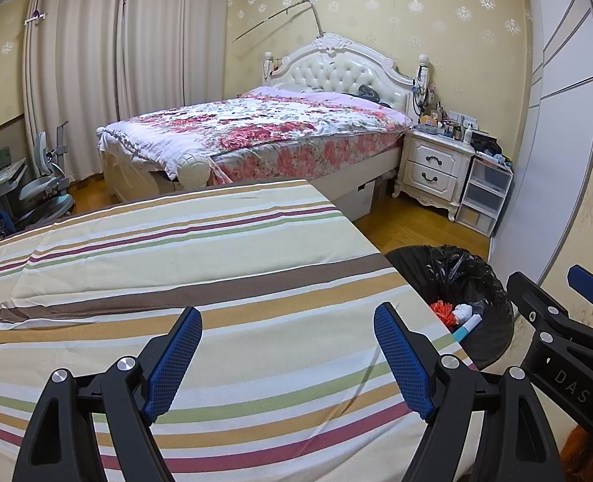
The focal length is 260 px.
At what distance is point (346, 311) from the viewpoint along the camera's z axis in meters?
0.24

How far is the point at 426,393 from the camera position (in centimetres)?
6.2

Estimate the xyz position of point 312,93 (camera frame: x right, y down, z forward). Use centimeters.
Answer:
(14.9, -131.7, 207.4)

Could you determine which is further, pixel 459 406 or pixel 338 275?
pixel 338 275

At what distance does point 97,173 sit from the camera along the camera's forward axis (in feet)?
7.14

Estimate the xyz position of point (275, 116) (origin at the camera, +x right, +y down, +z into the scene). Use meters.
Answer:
(-0.101, -0.631, 1.218)

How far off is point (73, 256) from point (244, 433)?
34.7 cm

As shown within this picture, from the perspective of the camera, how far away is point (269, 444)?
139mm

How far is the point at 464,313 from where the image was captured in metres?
0.39

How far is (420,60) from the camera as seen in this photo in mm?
1576

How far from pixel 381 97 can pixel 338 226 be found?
2122 mm

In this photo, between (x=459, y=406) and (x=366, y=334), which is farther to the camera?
(x=366, y=334)

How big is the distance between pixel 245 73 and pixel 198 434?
3.65 meters

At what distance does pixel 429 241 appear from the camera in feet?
4.88

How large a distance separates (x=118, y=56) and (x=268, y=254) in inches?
115.22

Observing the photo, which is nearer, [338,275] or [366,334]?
[366,334]

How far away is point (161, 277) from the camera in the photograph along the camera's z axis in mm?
270

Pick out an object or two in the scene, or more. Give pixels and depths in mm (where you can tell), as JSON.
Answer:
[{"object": "desk chair", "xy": [45, 181]}, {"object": "striped cloth", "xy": [199, 254], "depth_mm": 309}, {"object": "bin", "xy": [454, 271], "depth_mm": 420}]
